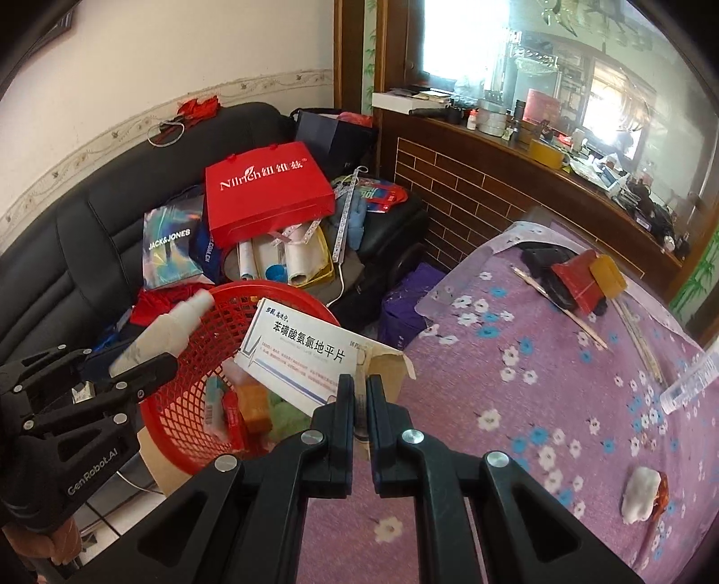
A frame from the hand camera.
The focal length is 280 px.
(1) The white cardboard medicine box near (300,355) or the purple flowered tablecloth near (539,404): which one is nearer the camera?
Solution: The white cardboard medicine box.
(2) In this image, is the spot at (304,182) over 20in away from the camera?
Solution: Yes.
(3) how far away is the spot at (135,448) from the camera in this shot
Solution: 3.2in.
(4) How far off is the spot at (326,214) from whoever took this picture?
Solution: 29.7in.
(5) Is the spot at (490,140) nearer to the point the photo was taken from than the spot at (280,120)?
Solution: Yes.
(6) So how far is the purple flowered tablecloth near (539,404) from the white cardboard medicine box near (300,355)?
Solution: 9.9in.
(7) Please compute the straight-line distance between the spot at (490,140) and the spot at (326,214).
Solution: 21.4in.
